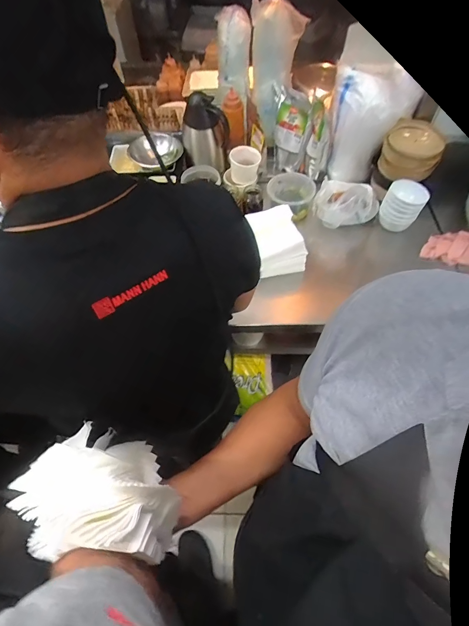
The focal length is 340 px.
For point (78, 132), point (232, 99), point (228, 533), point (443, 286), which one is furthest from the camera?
point (228, 533)

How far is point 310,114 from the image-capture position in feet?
3.206

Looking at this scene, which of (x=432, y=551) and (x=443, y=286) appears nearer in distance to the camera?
(x=432, y=551)

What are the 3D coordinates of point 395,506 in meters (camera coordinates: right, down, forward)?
(0.102, 0.123, 0.216)

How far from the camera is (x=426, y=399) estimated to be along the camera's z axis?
0.738ft

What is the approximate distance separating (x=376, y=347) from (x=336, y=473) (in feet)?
0.346

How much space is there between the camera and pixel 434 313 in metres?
0.246

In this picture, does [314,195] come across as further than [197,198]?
Yes

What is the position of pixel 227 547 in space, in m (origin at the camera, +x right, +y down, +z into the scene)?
(-0.027, 0.895, 1.305)

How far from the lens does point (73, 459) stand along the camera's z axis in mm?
400

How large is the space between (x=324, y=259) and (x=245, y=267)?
604 millimetres

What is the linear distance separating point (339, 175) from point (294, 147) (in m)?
0.196

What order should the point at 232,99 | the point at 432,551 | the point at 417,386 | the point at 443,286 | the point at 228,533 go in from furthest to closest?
the point at 228,533 > the point at 232,99 > the point at 443,286 > the point at 417,386 > the point at 432,551

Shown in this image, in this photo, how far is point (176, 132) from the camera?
3.742 feet

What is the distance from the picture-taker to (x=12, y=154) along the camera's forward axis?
0.296m

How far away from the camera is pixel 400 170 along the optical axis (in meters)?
0.949

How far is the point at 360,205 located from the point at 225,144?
468 mm

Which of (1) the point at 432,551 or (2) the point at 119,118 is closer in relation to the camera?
(1) the point at 432,551

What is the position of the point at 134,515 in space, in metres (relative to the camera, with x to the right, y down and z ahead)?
(-0.114, 0.230, 0.388)

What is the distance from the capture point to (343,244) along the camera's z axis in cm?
106.7

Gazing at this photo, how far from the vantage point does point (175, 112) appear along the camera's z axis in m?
1.077

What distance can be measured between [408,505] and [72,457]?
356mm

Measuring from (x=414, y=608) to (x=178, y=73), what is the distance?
1620 millimetres
